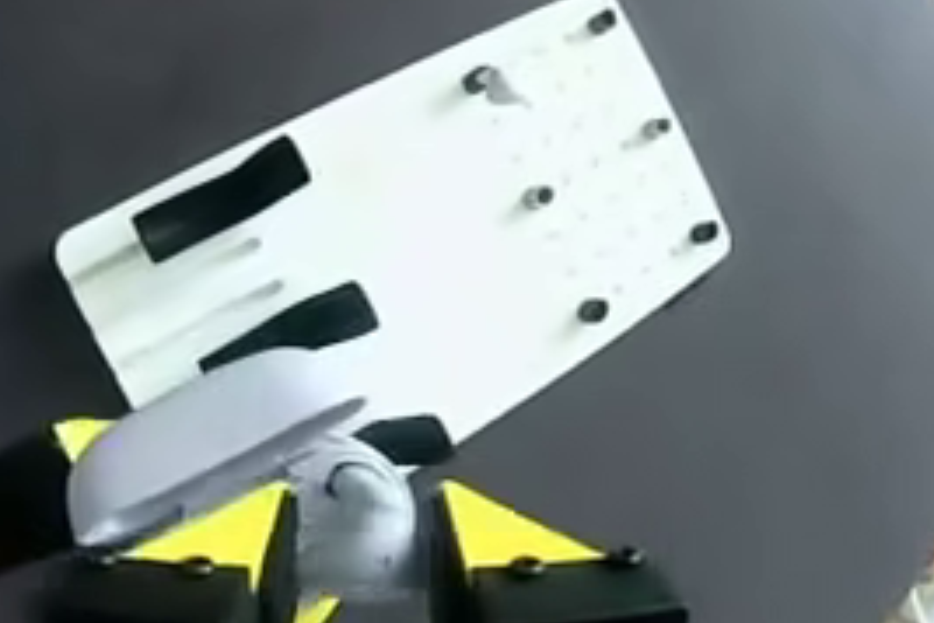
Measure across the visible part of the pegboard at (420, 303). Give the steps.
True span: about 15.8 cm
Edges: (329, 106), (479, 429)
Apparent span = sqrt((479 - 329)^2 + (429 - 106)^2) = 356 px
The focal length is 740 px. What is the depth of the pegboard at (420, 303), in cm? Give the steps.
Depth = focal length * true span / apparent span = 740 * 15.8 / 356 = 32.8 cm
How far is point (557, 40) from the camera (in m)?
0.353
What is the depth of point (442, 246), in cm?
32.4
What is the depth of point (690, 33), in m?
0.385
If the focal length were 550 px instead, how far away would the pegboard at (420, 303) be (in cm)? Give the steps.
Depth = focal length * true span / apparent span = 550 * 15.8 / 356 = 24.4 cm
